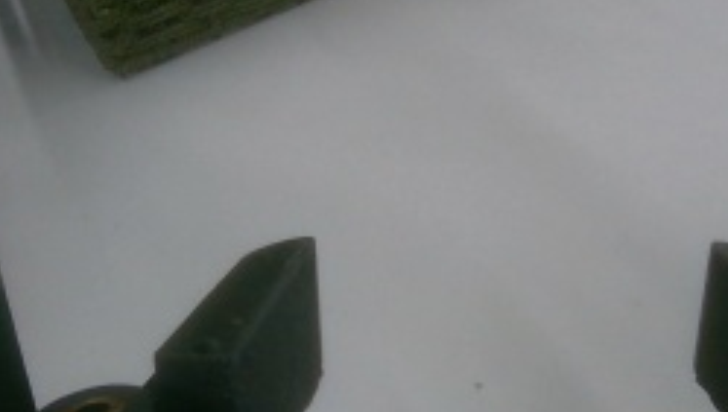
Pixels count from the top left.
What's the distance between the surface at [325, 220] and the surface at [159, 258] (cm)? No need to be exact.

around 7cm

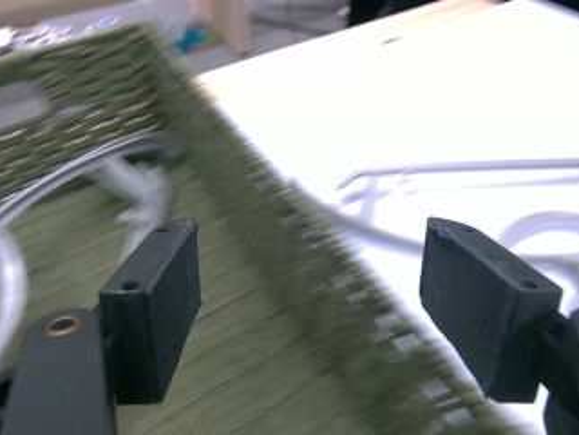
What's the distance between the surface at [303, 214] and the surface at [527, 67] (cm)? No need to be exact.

around 47cm

